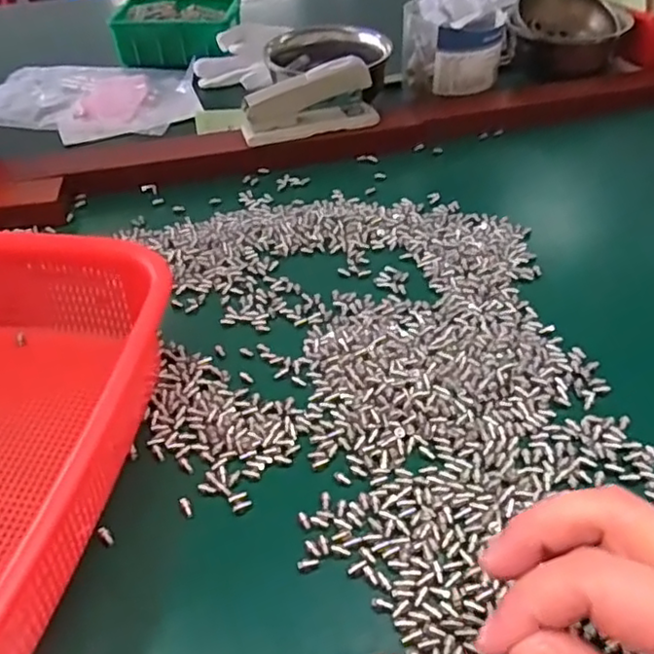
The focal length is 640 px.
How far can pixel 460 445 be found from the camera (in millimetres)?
351

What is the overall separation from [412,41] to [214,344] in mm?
407

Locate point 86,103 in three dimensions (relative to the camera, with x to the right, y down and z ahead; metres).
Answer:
(-0.253, -0.235, 0.670)

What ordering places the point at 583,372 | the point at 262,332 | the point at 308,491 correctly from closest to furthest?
the point at 308,491 < the point at 583,372 < the point at 262,332

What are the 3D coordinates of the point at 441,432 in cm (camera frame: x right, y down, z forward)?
(6.4, 5.9, 35.6)

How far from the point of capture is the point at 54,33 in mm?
1213

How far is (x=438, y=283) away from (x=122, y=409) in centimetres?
23.0

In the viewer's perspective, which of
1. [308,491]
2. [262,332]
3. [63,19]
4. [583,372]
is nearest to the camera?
[308,491]

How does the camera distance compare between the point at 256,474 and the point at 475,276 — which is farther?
the point at 475,276

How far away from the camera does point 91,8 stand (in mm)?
1265

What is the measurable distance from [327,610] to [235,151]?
41.3cm

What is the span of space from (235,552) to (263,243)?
0.250 metres

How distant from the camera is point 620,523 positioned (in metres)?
0.204

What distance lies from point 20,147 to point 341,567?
0.539 m

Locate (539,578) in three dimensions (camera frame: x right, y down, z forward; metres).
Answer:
(0.066, 0.079, 0.199)

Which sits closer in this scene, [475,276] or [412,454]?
[412,454]

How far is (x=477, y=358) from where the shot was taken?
0.396 meters

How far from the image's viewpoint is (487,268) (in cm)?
45.8

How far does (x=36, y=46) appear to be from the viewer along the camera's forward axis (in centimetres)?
119.0

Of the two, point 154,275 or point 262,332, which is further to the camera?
point 262,332

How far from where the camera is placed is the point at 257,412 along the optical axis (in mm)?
374

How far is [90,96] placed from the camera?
2.220 feet

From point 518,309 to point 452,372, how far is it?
8.2cm
